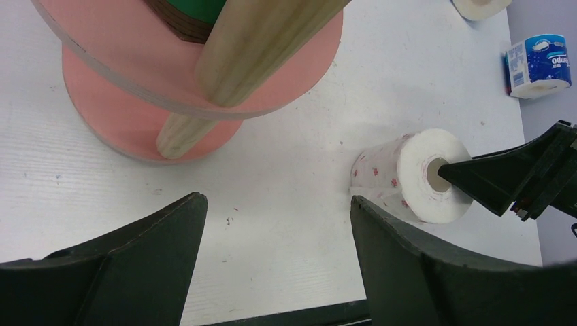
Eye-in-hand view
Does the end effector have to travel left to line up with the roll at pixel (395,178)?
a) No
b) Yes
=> a) No
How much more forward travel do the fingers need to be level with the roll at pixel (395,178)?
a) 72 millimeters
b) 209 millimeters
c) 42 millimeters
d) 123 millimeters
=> d) 123 millimeters
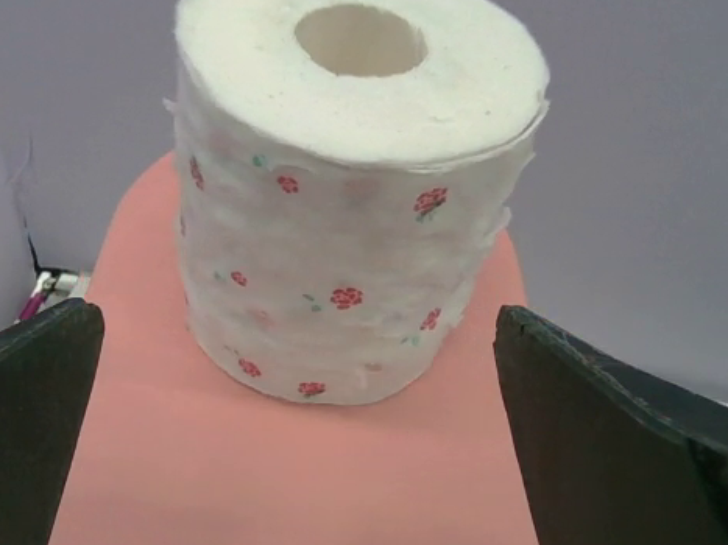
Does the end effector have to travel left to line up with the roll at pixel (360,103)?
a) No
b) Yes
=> a) No
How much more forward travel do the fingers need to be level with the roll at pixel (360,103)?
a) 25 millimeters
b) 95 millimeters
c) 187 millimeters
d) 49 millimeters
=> d) 49 millimeters
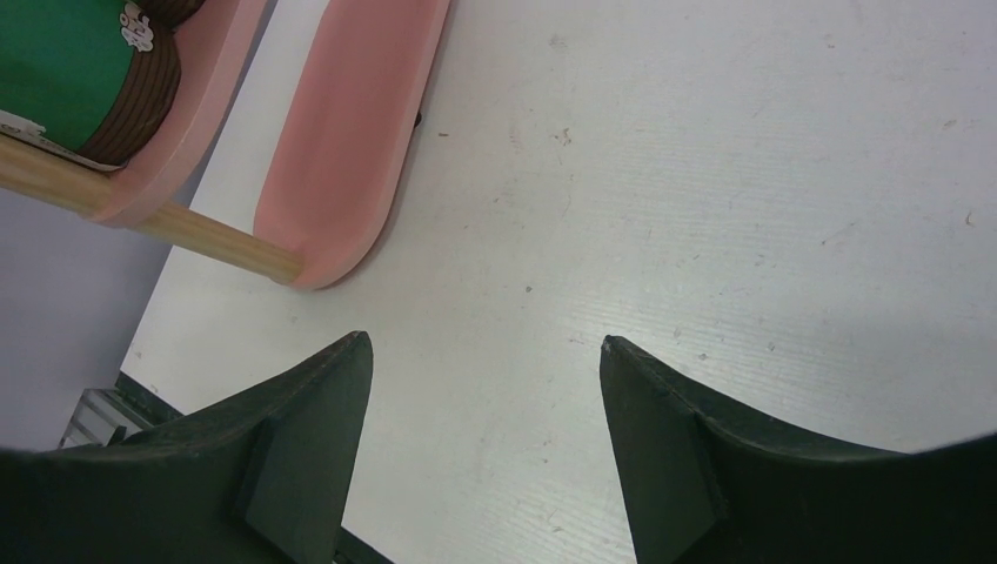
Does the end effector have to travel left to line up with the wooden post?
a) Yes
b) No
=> a) Yes
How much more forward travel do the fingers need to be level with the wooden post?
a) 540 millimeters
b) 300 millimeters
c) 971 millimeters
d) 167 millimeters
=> d) 167 millimeters
